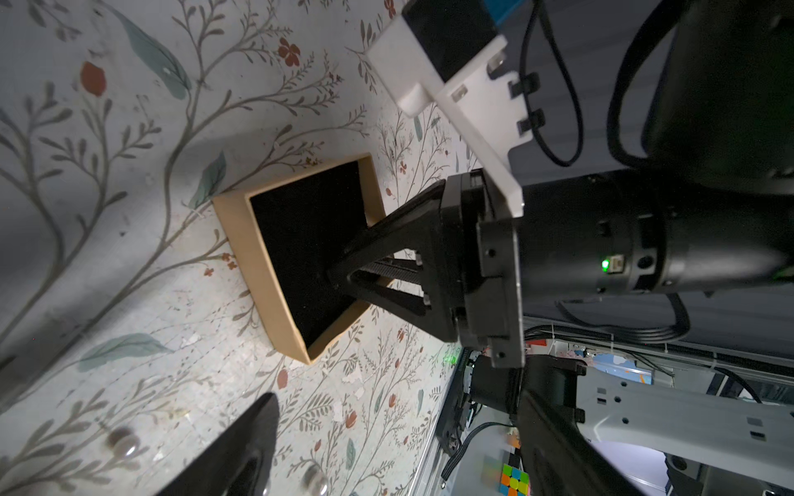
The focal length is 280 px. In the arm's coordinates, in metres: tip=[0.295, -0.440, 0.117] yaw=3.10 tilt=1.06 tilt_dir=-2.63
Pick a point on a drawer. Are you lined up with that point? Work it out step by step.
Drawer: pixel (257, 257)
Going straight down, the gripper lands at: (246, 350)
Error right in the image ≈ -0.009 m, ignoring height (the point only appears right of the landing spot because of the viewpoint)
Error up in the image ≈ 0.047 m
Image right, in the arm's axes = (cos(yaw), sin(yaw)) = (cos(3.10), sin(3.10)) = (-0.999, 0.042)
Image up, in the arm's axes = (-sin(yaw), cos(yaw)) = (-0.042, -0.999)
Move = error right × image right + error up × image up = -0.009 × (-0.999, 0.042) + 0.047 × (-0.042, -0.999) = (0.007, -0.047) m
Target = tip + move = (0.295, -0.440) + (0.007, -0.047) = (0.302, -0.487) m
Distance to move = √(0.007² + (-0.047)²) = 0.048 m
Lined up (within 0.02 m)? 0.048 ≥ 0.02, so no
